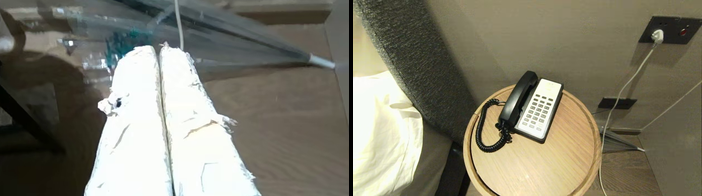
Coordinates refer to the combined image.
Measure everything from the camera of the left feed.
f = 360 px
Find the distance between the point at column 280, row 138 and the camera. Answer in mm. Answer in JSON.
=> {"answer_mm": 815}
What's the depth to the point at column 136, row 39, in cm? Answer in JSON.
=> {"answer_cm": 74.3}
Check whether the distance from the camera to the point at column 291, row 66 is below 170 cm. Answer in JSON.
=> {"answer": true}
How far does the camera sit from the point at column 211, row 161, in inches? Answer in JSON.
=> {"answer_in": 3.1}
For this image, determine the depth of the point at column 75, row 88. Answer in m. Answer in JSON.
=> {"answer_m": 0.837}
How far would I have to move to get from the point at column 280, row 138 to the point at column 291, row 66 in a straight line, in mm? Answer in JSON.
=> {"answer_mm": 176}
